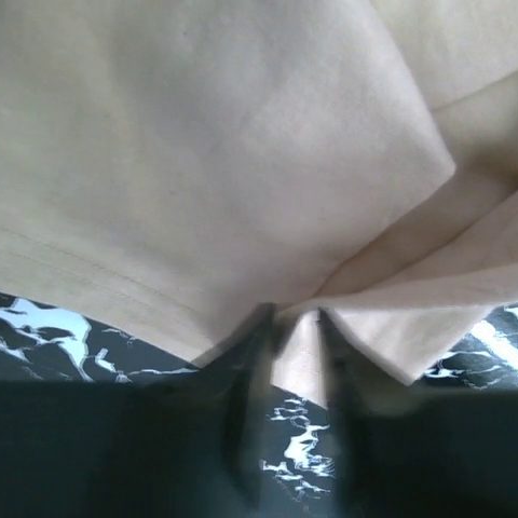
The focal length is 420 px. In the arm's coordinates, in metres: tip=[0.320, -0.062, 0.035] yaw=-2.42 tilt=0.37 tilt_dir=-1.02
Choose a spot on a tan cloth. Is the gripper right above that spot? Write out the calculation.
Tan cloth: pixel (174, 164)
Going straight down, the gripper lands at: (293, 285)
Offset right in the image ~ -0.040 m
Offset up in the image ~ 0.050 m
Image right, in the arm's axes = (cos(yaw), sin(yaw)) = (cos(-2.42), sin(-2.42)) = (-0.751, -0.661)
Image up, in the arm's axes = (-sin(yaw), cos(yaw)) = (0.661, -0.751)
Move = offset right * image right + offset up * image up = -0.040 * (-0.751, -0.661) + 0.050 * (0.661, -0.751) = (0.063, -0.011) m
Target = tip + move = (0.320, -0.062) + (0.063, -0.011) = (0.383, -0.073) m
Distance to move = sqrt(0.063**2 + (-0.011)**2) = 0.064 m
Lined up (within 0.02 m)? 0.064 >= 0.02, so no
